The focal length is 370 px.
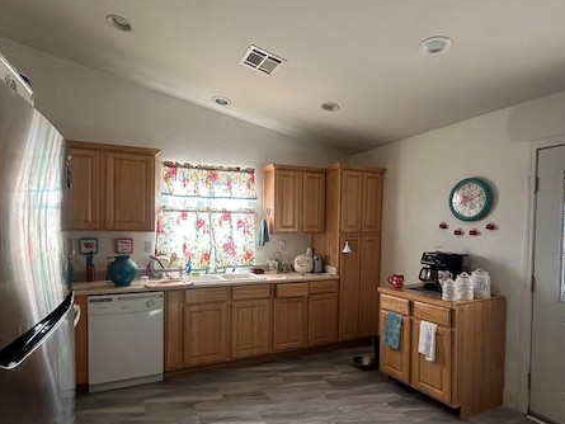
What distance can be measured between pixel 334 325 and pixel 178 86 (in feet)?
10.5

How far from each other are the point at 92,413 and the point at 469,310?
3092 millimetres

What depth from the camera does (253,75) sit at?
3.36 metres

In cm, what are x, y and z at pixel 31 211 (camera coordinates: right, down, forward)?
(-76, 0, 110)

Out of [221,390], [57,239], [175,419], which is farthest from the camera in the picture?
[221,390]

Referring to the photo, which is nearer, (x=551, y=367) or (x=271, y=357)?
(x=551, y=367)

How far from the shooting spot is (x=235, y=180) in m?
4.51

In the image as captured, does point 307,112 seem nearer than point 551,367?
No

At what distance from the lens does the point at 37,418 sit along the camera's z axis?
107cm

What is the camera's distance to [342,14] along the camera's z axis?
2.35 meters

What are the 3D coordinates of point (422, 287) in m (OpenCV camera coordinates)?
(1.34, 0.74, 3.52)

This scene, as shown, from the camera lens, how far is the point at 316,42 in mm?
2695

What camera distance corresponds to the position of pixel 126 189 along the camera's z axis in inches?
143

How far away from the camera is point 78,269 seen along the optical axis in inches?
141

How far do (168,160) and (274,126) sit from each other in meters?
1.37

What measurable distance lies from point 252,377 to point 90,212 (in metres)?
2.23

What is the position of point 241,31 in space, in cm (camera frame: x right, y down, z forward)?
(-29, -126, 268)

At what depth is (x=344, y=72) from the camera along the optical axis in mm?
3063

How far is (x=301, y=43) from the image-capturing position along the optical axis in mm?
2741

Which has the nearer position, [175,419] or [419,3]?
[419,3]

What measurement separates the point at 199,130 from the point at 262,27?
6.45 ft

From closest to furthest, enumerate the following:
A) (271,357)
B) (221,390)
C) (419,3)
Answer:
(419,3)
(221,390)
(271,357)

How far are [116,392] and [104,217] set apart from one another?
1.62 meters
